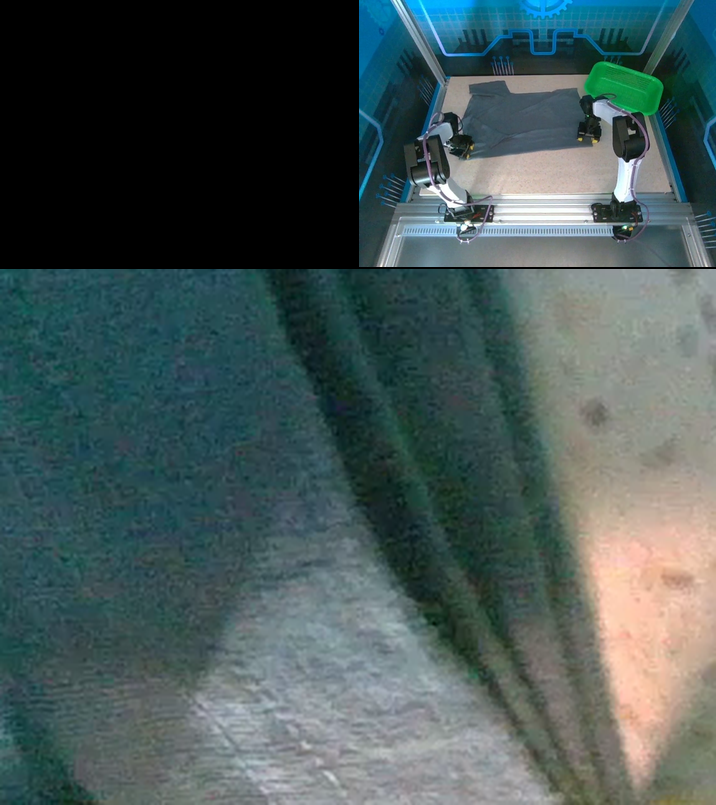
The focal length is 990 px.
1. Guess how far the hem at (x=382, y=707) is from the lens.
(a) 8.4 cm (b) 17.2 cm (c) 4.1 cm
(a) 8.4 cm
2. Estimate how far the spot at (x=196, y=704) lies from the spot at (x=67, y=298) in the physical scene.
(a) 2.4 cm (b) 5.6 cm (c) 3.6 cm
(c) 3.6 cm
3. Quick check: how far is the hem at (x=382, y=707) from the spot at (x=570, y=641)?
1.6 cm.
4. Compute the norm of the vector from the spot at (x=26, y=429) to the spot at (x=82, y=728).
2.9 cm.
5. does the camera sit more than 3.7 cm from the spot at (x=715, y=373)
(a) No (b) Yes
(b) Yes
